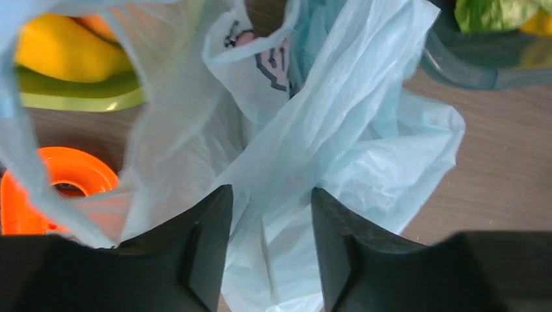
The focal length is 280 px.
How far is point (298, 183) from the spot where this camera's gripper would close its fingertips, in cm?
2.9

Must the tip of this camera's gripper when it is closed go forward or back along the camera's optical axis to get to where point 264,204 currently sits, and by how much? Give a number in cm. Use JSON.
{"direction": "back", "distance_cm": 2.5}

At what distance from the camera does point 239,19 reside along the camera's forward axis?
0.440 ft

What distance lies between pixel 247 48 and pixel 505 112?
332 mm

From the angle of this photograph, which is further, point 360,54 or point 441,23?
point 441,23

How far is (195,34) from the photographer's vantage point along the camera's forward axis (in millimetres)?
166

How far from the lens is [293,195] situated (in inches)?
4.96

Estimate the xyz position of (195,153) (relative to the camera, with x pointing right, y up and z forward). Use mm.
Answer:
(-48, 2, 168)

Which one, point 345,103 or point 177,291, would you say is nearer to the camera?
point 177,291

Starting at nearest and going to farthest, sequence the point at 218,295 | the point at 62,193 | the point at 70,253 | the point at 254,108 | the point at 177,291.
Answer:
the point at 70,253 → the point at 177,291 → the point at 218,295 → the point at 254,108 → the point at 62,193

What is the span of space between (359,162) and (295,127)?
3.8 cm

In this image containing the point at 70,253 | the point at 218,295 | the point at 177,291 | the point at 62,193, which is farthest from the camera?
the point at 62,193

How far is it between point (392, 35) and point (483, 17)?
6.84 inches

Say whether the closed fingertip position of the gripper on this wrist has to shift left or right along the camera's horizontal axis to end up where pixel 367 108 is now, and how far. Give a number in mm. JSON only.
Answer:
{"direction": "right", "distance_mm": 43}

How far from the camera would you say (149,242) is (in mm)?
72

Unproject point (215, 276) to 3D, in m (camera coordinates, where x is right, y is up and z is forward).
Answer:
(-0.023, -0.046, 0.107)

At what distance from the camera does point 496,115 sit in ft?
1.034

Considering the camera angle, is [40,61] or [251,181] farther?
[40,61]

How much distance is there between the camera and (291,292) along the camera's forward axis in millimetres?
138

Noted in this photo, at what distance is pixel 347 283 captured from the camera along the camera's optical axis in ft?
0.242

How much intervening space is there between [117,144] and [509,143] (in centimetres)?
43.0

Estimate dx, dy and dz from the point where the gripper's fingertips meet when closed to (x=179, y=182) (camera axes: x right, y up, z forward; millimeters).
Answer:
(-53, 3, 14)

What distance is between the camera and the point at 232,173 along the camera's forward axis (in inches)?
5.07

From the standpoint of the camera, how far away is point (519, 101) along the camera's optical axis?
1.031ft

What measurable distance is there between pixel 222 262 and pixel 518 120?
1.236 ft

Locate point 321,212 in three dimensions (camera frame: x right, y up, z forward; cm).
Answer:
(1.8, -2.2, 11.2)

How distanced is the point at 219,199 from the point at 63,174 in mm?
191
